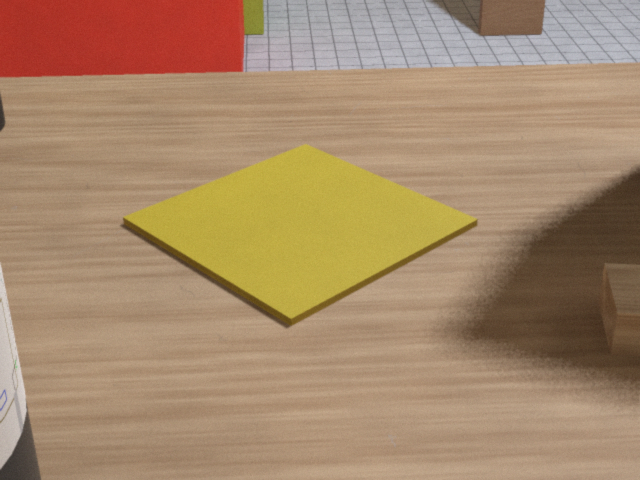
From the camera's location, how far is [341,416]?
0.308 m

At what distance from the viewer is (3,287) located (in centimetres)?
23.4

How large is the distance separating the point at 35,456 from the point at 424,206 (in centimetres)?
20.8

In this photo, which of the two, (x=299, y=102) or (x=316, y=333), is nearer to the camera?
(x=316, y=333)

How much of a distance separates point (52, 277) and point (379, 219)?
0.424ft

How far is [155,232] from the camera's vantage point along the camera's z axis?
0.401 m

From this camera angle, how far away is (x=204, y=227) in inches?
15.90

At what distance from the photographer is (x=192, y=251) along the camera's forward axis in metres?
0.388

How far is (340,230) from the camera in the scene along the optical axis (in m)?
0.401

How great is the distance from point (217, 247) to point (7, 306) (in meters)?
0.157

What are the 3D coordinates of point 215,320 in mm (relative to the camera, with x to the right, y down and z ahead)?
(-36, 28, 353)

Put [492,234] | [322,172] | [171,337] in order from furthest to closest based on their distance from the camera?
1. [322,172]
2. [492,234]
3. [171,337]

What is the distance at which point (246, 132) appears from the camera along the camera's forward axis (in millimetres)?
492

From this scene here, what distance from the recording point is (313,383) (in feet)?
1.057

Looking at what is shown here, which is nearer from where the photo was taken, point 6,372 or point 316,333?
point 6,372

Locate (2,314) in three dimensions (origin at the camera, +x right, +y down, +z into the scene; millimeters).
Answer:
(-72, 17, 229)

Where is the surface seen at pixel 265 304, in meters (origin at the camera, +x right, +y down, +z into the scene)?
(-0.019, 0.023, 0.357)

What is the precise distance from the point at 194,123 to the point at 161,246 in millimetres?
121

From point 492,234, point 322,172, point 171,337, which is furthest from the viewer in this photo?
point 322,172

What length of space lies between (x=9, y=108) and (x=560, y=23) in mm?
2337

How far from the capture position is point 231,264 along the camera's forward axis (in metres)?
0.379

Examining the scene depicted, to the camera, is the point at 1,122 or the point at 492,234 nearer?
the point at 492,234

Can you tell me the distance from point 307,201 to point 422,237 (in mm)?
55
